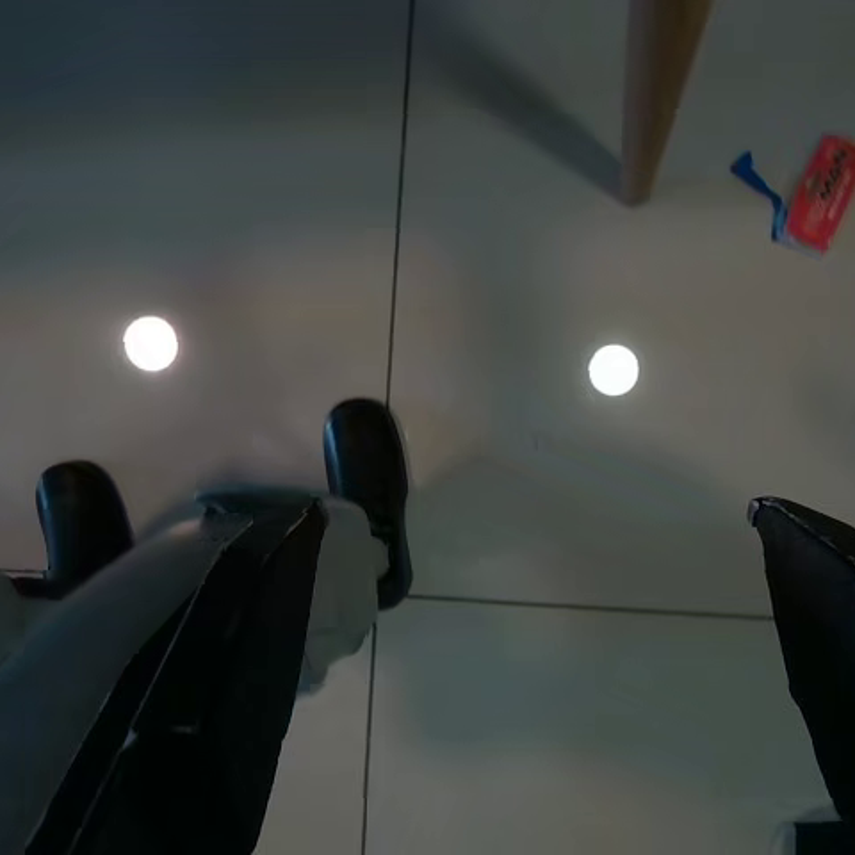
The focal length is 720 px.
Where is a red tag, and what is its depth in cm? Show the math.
Pixel: (820, 203)
Opposite edges: (801, 242), (848, 142)
Span in the image = sqrt((848 - 801)^2 + (242 - 142)^2) = 110 px
True span: about 9.7 cm
Distance = focal length * true span / span in the image = 720 * 9.7 / 110 = 63.5 cm
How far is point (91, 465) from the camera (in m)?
0.669
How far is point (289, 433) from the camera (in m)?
0.666
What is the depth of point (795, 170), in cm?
64.0
